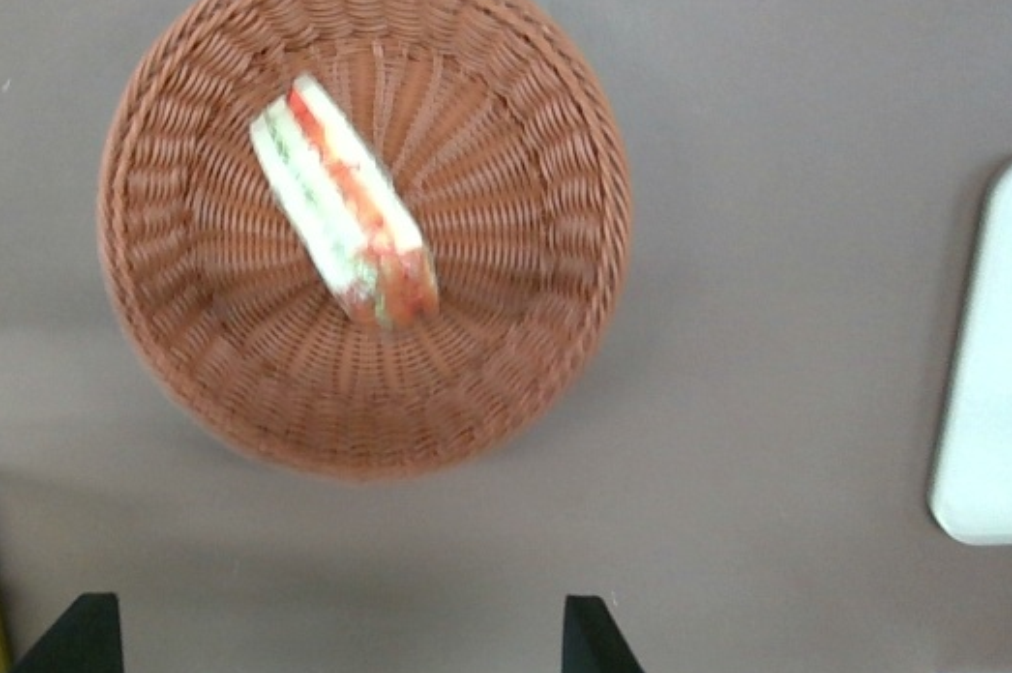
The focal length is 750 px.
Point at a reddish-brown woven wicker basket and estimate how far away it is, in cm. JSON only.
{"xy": [473, 95], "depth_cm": 43.4}
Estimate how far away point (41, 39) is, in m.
0.432
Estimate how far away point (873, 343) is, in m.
0.490
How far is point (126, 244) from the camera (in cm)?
41.6
